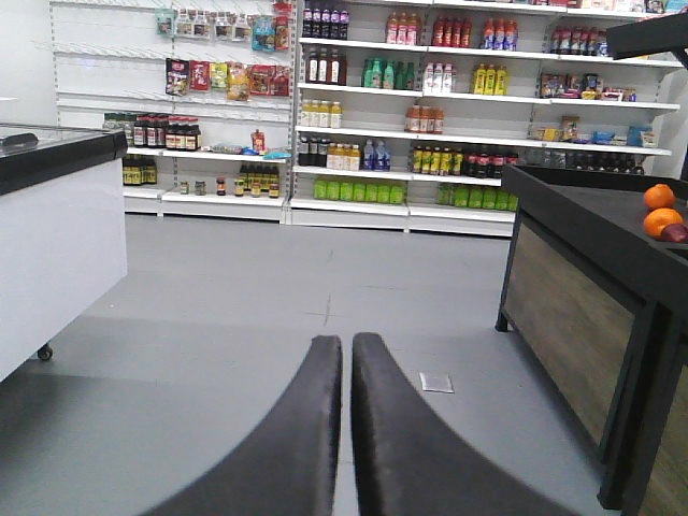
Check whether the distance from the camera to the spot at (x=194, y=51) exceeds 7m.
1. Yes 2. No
2
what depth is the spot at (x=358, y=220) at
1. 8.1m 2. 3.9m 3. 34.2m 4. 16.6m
2
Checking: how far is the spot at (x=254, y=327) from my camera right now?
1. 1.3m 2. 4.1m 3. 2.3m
3
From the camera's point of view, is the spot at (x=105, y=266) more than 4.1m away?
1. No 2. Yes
1
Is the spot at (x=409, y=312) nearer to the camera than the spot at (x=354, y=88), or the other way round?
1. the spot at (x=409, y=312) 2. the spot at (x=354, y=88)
1
